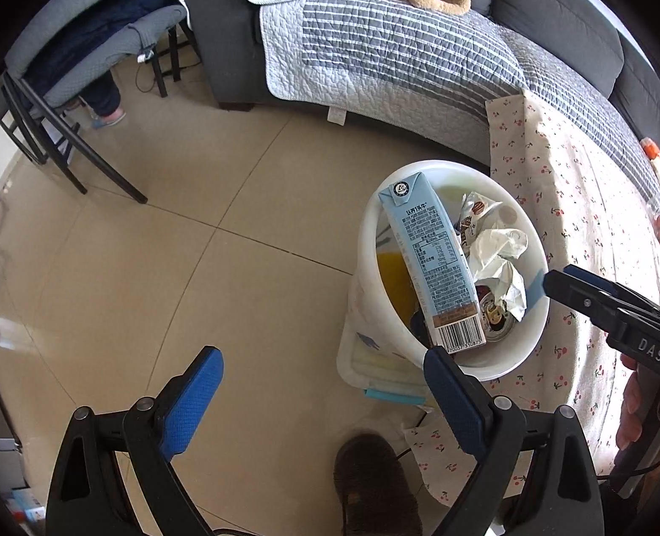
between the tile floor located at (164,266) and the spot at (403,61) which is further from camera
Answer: It would be the tile floor located at (164,266).
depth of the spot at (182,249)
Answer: I'd say 51.6 cm.
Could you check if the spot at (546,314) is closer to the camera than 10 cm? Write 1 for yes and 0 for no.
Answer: 0
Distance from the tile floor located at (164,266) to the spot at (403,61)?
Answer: The distance is about 66.4 cm.
